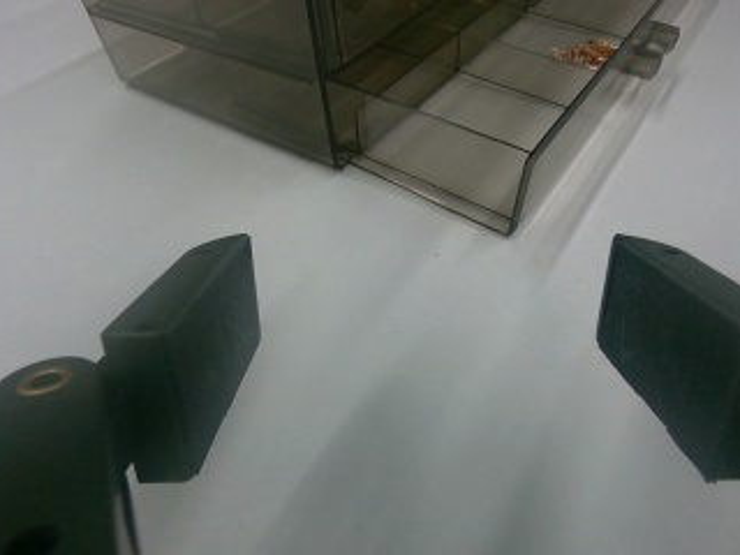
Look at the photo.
Question: Depth order question: does point (327, 204) come after point (454, 387) going away from the camera?
Answer: Yes

Question: So how far away from us is point (607, 116) in this picture? Use inches.
Answer: 7.9 in

Question: At what distance from the camera does point (382, 454) appear? Use inches.
Answer: 4.6 in

Question: does point (213, 188) sit closer to the lens than point (151, 329) does
Answer: No

